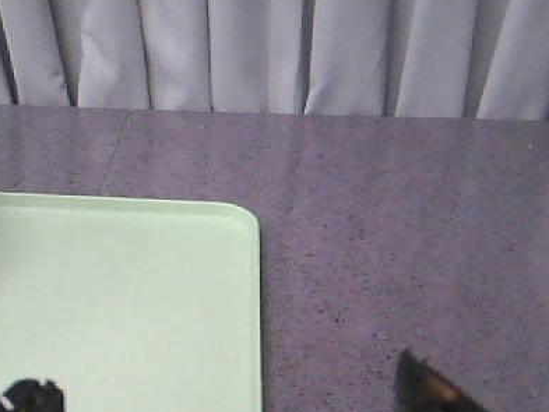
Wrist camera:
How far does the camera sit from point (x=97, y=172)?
61.2 cm.
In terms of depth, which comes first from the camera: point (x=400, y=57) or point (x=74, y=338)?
Point (x=74, y=338).
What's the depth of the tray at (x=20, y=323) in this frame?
42.0 cm.
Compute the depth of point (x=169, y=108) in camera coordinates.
75.0 cm.
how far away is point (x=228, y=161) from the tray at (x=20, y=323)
28.1 cm.
